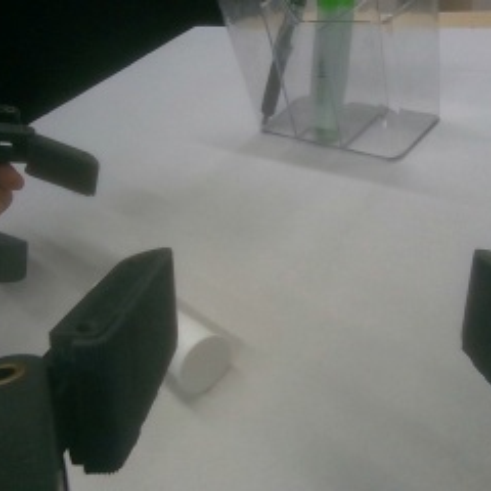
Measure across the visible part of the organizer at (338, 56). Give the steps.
Real span: about 13.2 cm
Opposite edges: (246, 79), (438, 79)
Apparent span = 438 - 246 = 192 px
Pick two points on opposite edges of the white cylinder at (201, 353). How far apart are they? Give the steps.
Real span: about 2.9 cm
Opposite edges: (194, 393), (206, 328)
Apparent span = sqrt((206 - 194)^2 + (393 - 328)^2) = 66 px
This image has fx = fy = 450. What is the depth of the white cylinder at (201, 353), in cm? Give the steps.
Distance from the camera = focal length * real span / apparent span = 450 * 2.9 / 66 = 19.8 cm
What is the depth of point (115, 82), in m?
0.54
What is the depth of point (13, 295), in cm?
28.2
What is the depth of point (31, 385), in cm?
6.1
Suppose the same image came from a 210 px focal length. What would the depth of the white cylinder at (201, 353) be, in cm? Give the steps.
Distance from the camera = focal length * real span / apparent span = 210 * 2.9 / 66 = 9.2 cm
